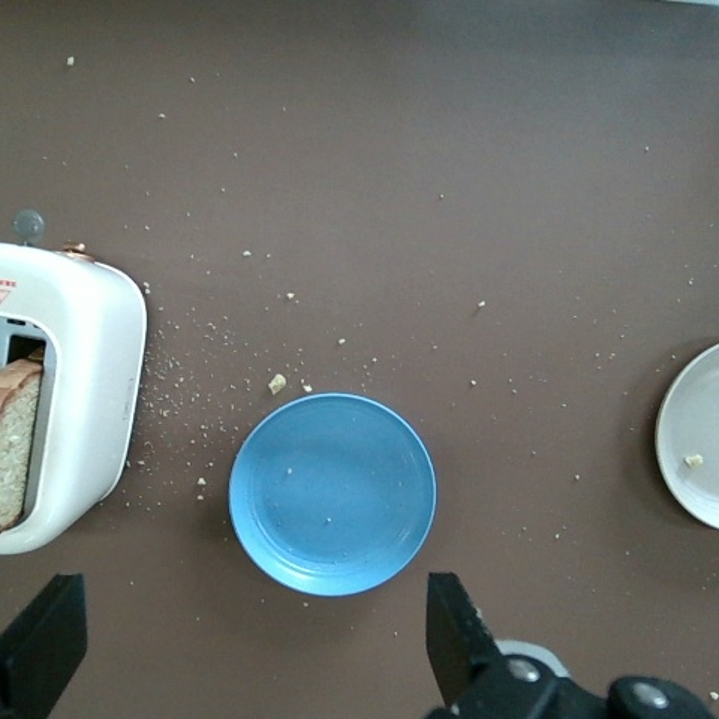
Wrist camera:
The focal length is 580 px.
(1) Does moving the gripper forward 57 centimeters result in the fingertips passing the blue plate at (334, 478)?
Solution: Yes
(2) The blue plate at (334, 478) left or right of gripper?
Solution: right
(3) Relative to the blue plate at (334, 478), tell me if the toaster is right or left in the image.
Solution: left
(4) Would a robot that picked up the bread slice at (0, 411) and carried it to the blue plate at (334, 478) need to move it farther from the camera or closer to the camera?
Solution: farther
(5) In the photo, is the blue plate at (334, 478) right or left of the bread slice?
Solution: right
